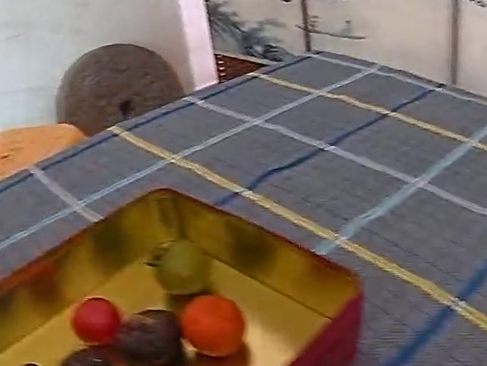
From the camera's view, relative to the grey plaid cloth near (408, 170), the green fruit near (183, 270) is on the left.
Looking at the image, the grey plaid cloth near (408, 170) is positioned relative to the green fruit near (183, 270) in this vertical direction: up.
